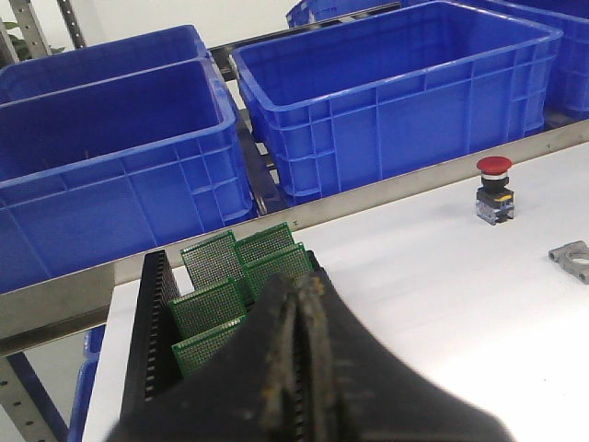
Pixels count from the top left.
In this photo, of the point at (150,308) and the point at (355,115), the one closer to the camera is the point at (150,308).
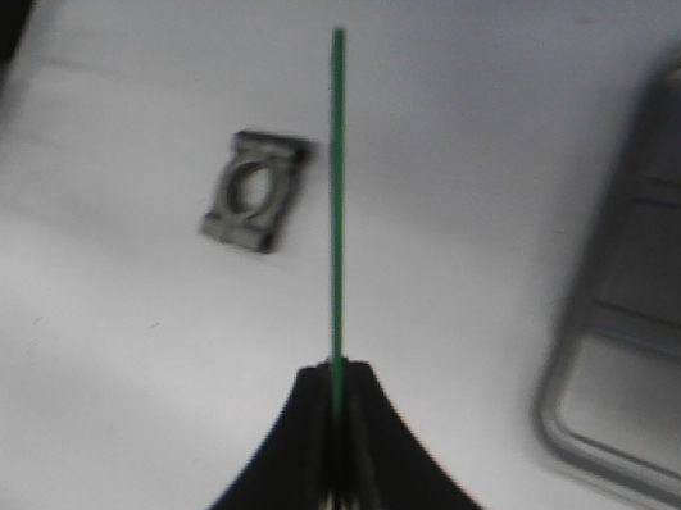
In this photo, of the point at (368,272) and the point at (212,57), the one closer to the camera is the point at (368,272).
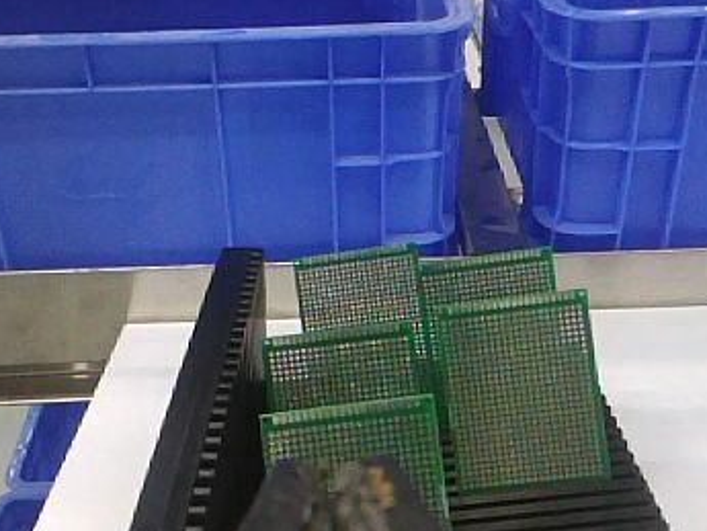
In this photo, of the point at (482,111) and the point at (453,74), the one closer to the camera is the point at (453,74).
